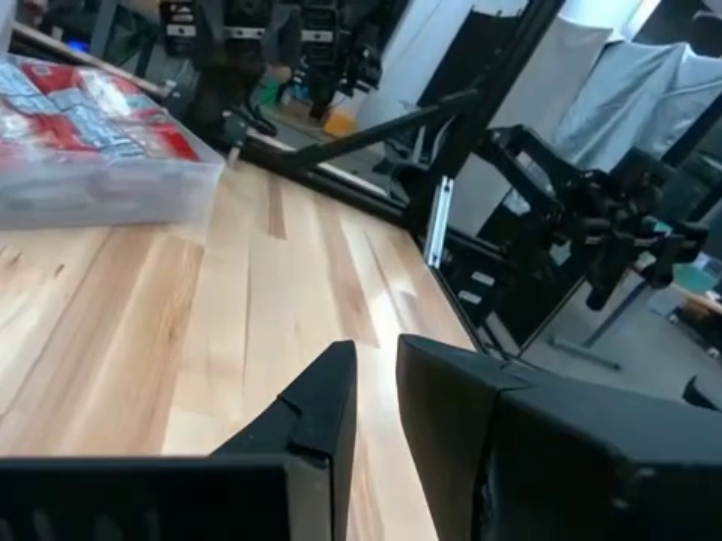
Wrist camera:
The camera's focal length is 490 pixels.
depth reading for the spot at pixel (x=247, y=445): 60 mm
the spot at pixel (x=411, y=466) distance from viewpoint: 337 mm
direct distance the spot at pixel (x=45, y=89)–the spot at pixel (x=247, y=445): 447 mm
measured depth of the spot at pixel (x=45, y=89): 388 mm
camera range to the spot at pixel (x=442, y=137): 778 mm
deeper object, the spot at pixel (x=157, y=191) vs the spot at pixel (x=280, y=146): the spot at pixel (x=280, y=146)
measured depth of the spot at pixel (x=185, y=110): 647 mm
